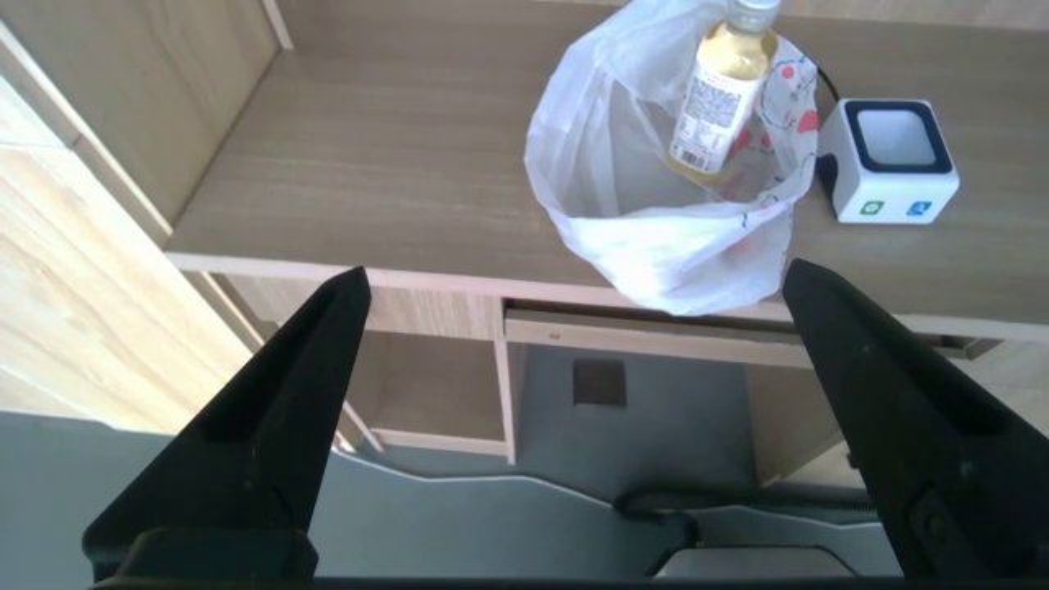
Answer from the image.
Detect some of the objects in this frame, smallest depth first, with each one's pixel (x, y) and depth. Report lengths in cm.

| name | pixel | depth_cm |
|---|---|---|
| bottle with yellow liquid | [733, 61] | 44.6 |
| white plastic bag | [600, 130] | 57.4 |

